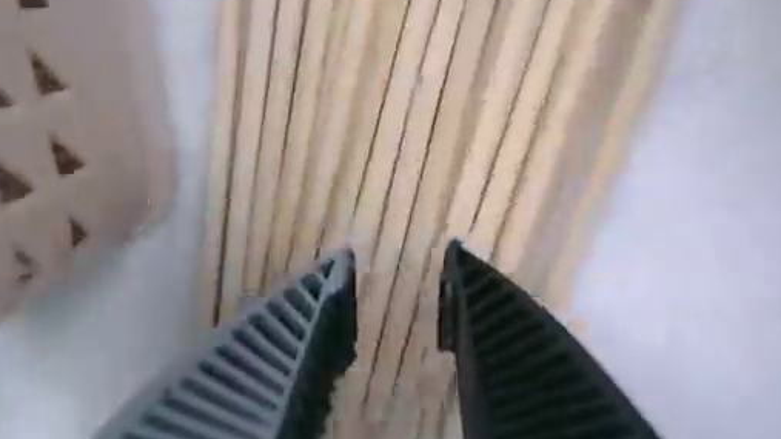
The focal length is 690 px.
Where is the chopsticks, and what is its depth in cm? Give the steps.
Location: (456, 13)
Endpoints: (215, 97), (635, 122)
Span in the image = √((635 - 215)² + (122 - 97)²) = 421 px
True span ≈ 9.6 cm
Depth = focal length · true span / span in the image = 690 · 9.6 / 421 = 15.7 cm
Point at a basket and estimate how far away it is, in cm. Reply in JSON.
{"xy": [11, 88], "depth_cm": 12.6}
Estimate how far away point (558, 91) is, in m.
0.153
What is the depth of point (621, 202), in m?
0.159
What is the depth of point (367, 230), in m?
0.165
